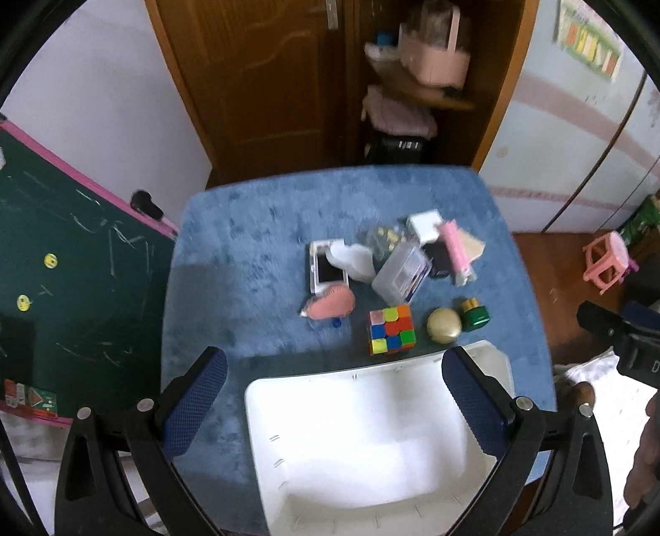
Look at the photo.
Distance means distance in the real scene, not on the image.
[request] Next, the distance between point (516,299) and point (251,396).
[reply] Best guess: 0.434 meters.
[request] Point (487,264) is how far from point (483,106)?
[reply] My estimate is 0.564 meters.
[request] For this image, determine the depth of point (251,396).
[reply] It's roughly 0.250 meters from the lens.
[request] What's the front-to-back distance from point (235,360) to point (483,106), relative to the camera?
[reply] I'd say 0.229 meters.
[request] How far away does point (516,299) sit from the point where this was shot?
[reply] Roughly 0.359 meters.
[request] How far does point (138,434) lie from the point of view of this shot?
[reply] I'd say 0.048 meters.
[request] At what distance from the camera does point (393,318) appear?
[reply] About 0.312 meters from the camera.
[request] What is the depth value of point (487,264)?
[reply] 0.392 meters, roughly.
